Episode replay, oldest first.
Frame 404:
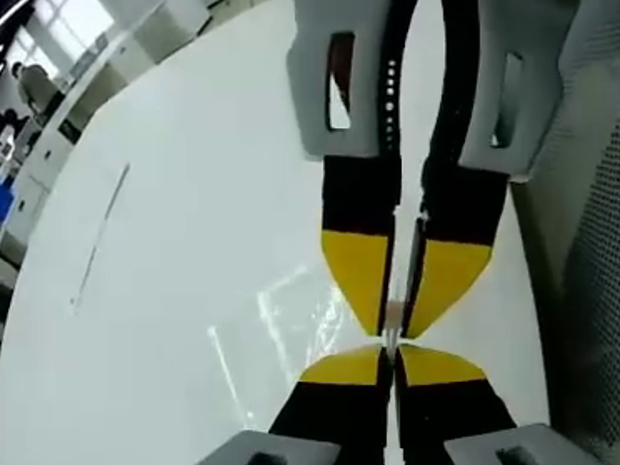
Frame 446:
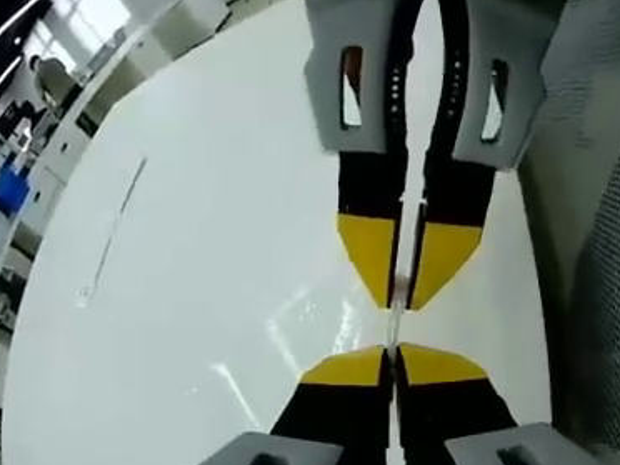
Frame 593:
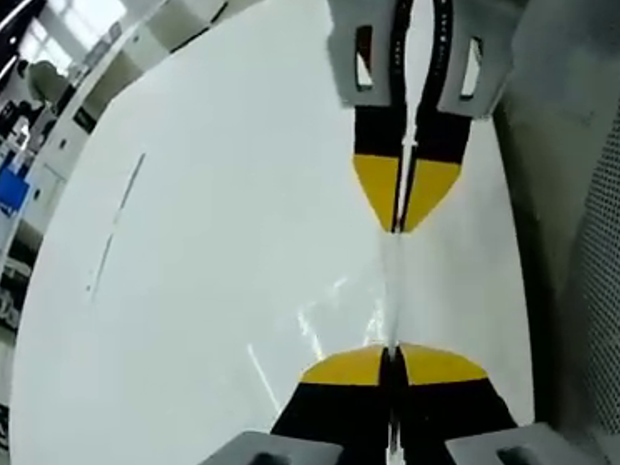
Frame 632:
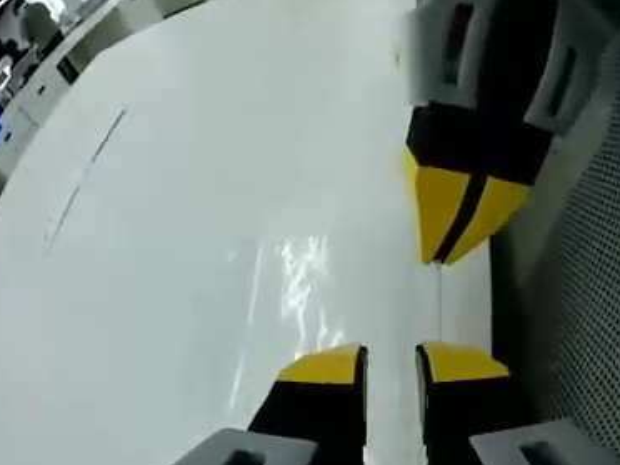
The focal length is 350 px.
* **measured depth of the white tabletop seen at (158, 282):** 31.7 cm
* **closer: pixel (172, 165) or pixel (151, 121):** Pixel (172, 165)
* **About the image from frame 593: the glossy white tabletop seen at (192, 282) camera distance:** 36.2 cm
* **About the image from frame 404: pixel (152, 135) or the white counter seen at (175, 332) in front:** The white counter seen at (175, 332)
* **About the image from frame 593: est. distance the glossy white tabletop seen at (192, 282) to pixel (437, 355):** 31.2 cm
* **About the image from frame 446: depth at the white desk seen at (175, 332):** 33.5 cm
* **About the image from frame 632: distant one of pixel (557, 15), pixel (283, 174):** Pixel (283, 174)
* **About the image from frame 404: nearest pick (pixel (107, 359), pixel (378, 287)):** Pixel (378, 287)
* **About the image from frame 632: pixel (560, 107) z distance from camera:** 10.0 cm
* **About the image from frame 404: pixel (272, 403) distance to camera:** 23.5 cm
